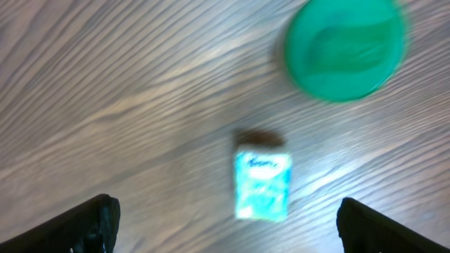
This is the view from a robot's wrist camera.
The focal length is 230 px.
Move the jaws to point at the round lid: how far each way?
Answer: right: 2.7 in; up: 2.4 in
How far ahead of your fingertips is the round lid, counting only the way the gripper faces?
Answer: 2.5 in
